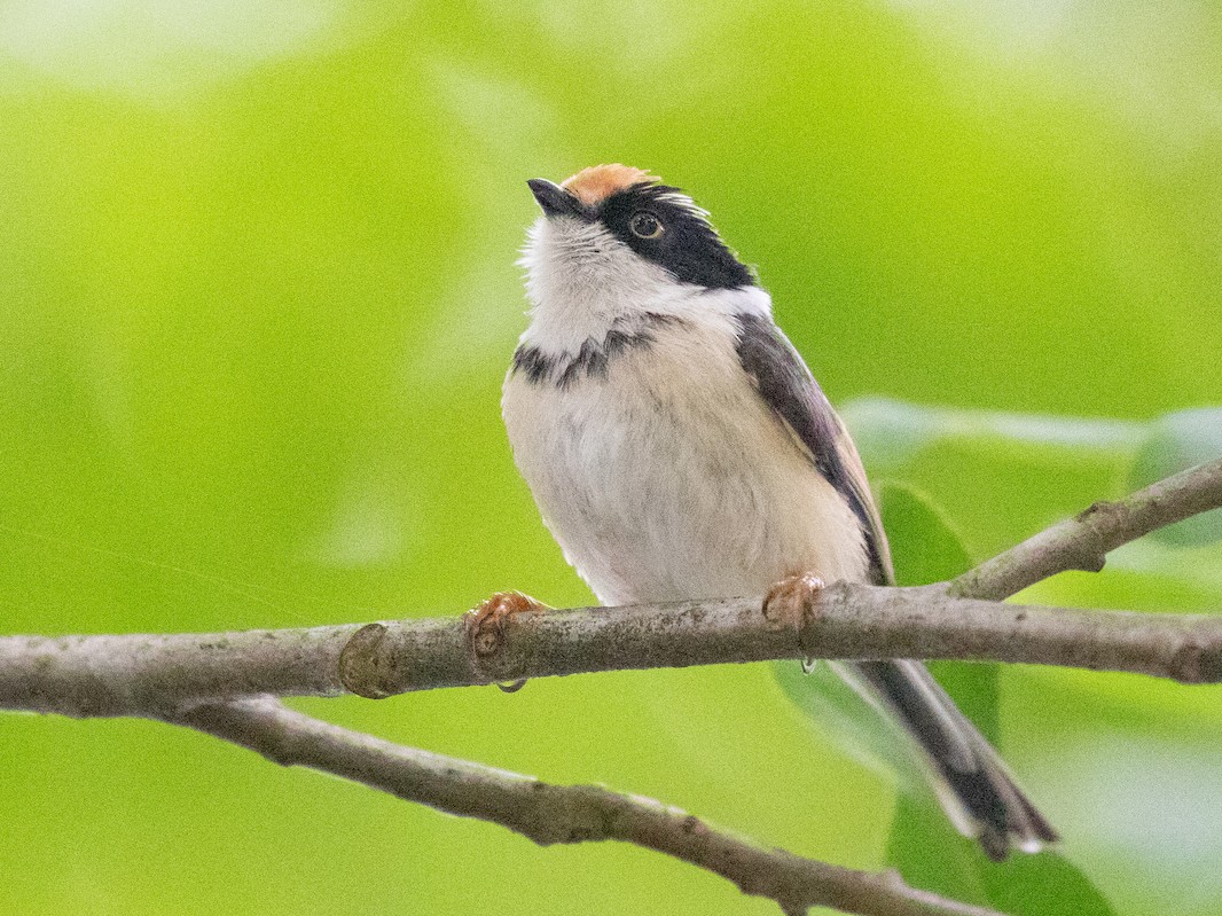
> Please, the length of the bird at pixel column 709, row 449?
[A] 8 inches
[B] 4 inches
[B] 4 inches
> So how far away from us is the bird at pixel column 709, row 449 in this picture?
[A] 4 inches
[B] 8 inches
[B] 8 inches
